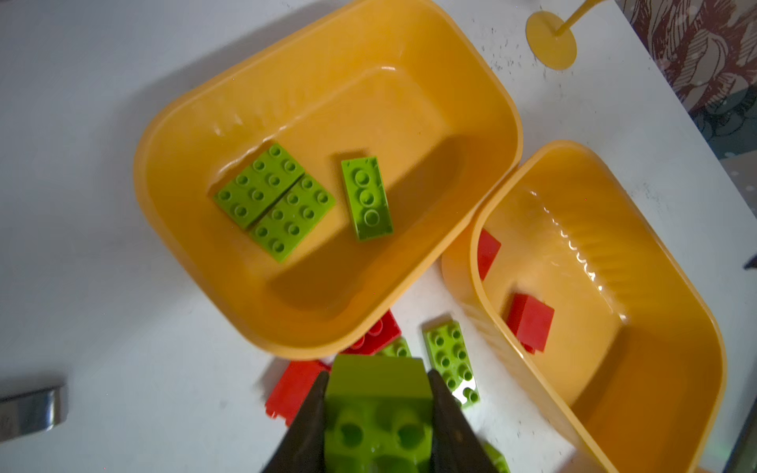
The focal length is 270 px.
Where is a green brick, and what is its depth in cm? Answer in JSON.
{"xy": [366, 194], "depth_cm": 22.5}
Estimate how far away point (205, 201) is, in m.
0.195
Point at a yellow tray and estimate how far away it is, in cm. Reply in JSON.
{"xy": [379, 82], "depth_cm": 25.6}
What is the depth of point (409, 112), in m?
0.259
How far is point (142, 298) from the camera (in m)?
0.185
